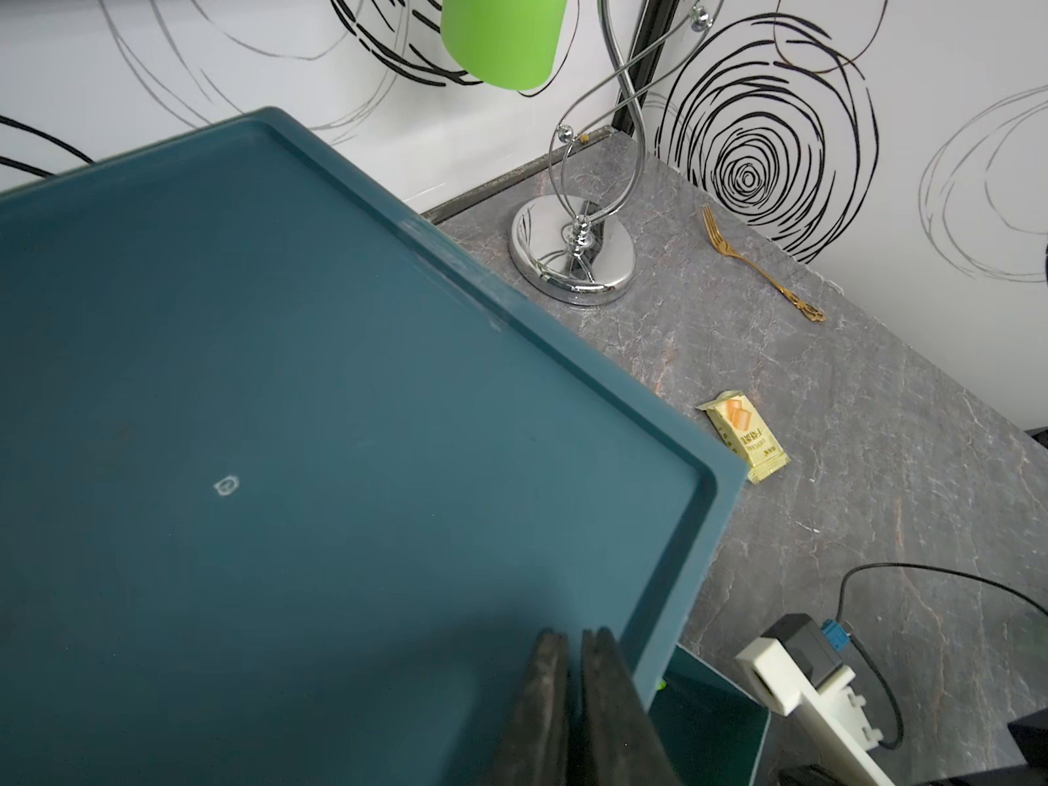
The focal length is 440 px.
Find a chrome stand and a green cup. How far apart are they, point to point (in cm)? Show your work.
Chrome stand: pixel (570, 241), depth: about 48.4 cm
Green cup: pixel (500, 37), depth: about 28.8 cm
Gap in the image plane: about 7.6 cm
Depth gap = 48.4 - 28.8 = 19.6 cm
Straight-line distance = sqrt(gap in the image plane^2 + depth gap^2) = sqrt(7.6^2 + 19.6^2) = 21.0 cm
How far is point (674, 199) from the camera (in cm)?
61.1
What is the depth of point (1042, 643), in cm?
40.6
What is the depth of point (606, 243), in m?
0.50
